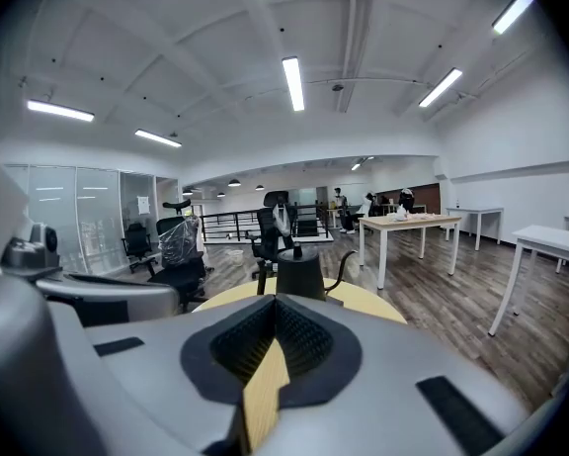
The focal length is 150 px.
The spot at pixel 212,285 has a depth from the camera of 195.8cm.
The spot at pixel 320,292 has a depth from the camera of 36.8cm.
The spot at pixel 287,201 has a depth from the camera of 183.1cm.
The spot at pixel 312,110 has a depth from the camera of 328.5cm.
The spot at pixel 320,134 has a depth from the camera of 350.5cm.
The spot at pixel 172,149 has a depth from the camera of 399.1cm.
